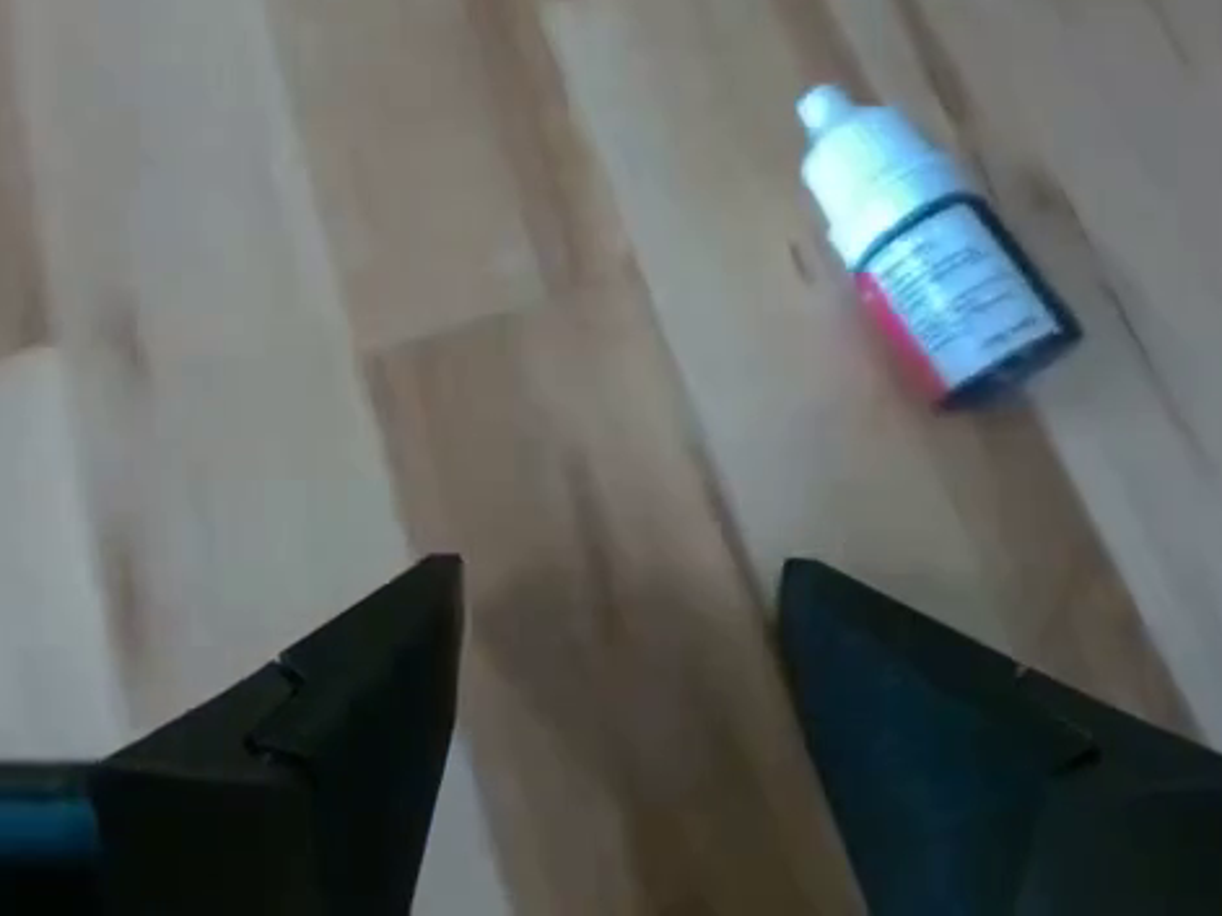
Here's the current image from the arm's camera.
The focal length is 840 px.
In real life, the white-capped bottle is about 4.8 cm long.
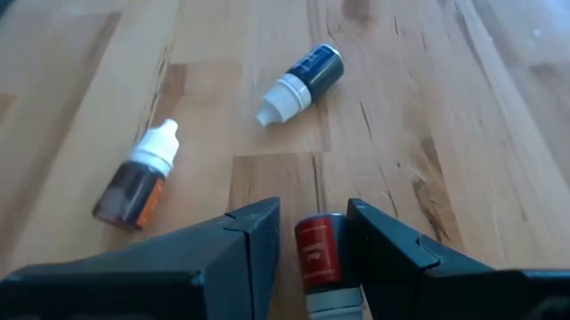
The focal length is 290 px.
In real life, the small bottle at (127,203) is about 4.7 cm long.
